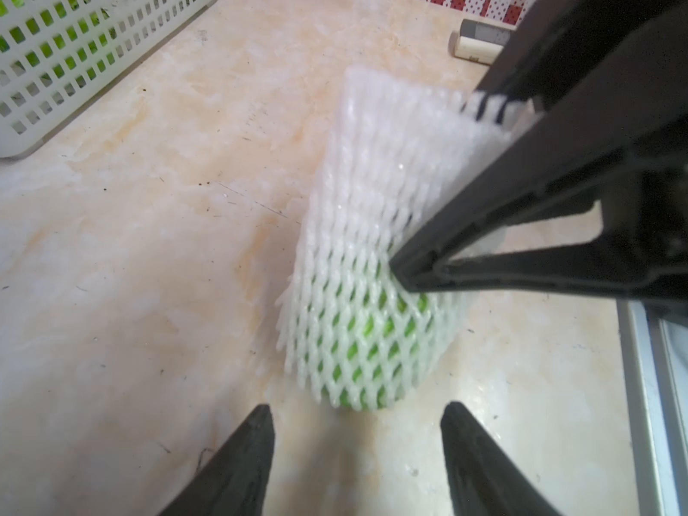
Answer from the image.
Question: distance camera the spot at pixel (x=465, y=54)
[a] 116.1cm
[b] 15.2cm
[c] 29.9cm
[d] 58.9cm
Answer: [c] 29.9cm

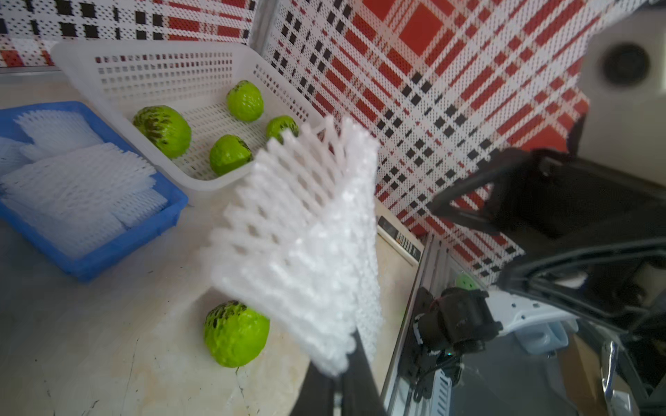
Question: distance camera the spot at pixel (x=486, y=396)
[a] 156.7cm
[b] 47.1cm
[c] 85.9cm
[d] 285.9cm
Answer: [b] 47.1cm

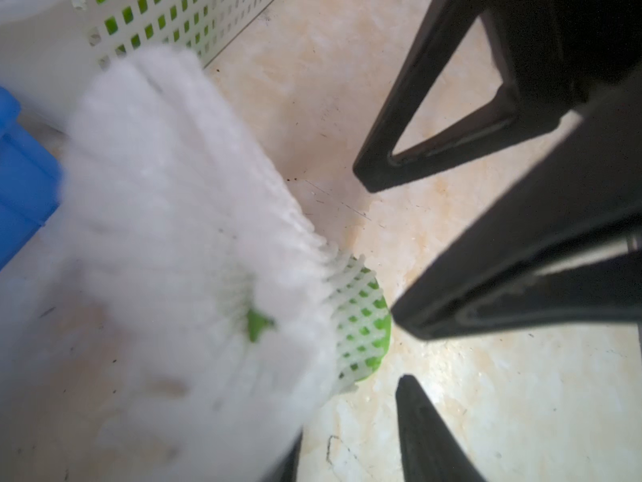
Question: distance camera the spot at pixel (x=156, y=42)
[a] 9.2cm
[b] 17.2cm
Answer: [b] 17.2cm

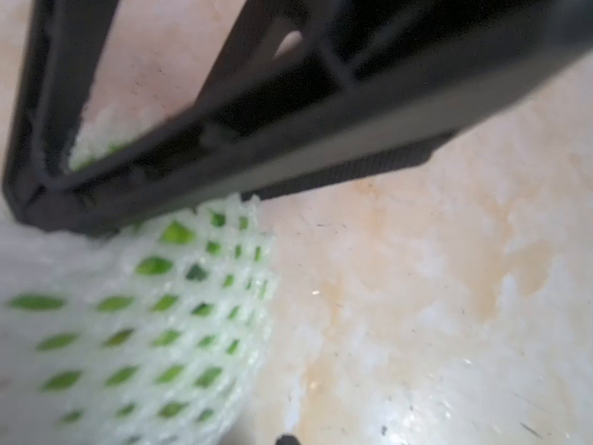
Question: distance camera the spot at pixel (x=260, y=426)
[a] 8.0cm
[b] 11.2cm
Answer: [b] 11.2cm

